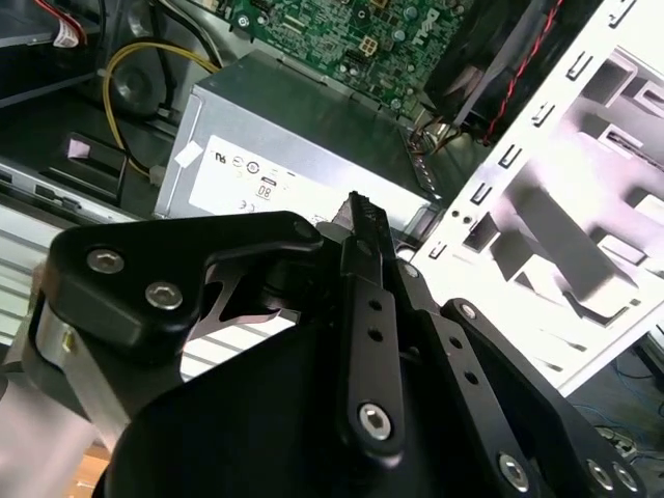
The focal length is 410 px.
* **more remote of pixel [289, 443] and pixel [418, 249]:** Pixel [418, 249]
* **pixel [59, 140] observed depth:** 262 millimeters
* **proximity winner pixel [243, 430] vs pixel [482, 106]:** Pixel [243, 430]
